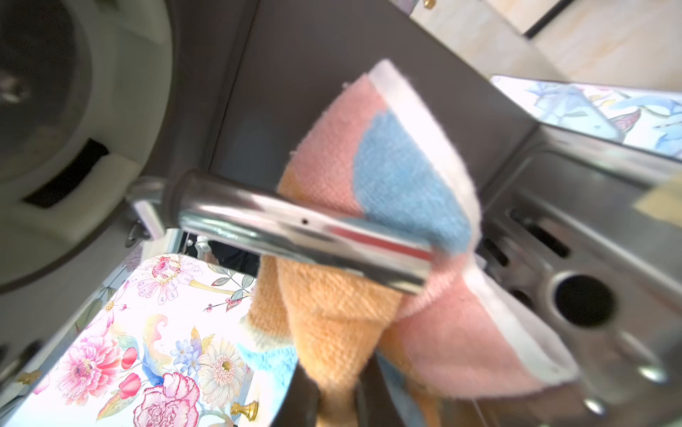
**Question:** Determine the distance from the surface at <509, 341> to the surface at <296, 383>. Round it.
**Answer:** 6 cm

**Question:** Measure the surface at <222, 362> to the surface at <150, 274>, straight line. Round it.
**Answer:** 28 cm

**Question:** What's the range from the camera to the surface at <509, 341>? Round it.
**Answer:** 7 cm

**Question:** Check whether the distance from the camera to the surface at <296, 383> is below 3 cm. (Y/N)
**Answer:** N

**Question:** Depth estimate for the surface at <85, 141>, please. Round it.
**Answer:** 8 cm

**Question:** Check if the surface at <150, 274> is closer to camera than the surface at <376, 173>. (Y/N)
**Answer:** N

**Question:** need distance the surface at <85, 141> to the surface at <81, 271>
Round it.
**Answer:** 4 cm

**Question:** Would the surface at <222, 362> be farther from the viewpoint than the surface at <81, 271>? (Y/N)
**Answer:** Y

